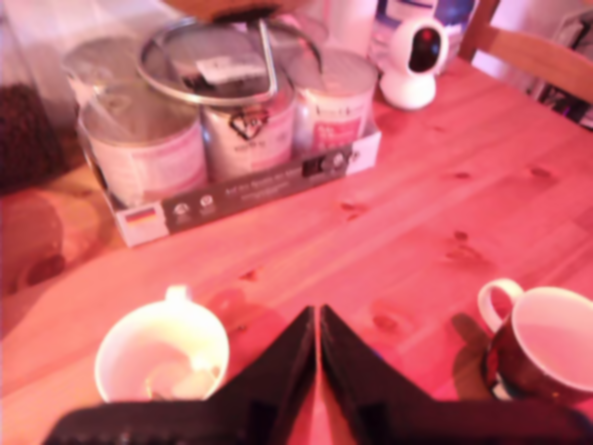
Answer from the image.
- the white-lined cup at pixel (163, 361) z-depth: 34 centimetres.
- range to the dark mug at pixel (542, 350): 34 centimetres.
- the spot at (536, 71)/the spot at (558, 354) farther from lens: The spot at (536, 71).
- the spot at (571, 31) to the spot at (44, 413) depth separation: 86 centimetres.
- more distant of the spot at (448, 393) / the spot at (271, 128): The spot at (271, 128).
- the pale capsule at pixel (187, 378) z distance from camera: 33 centimetres.
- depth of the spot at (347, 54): 47 centimetres.
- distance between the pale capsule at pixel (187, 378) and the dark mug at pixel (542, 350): 29 centimetres.
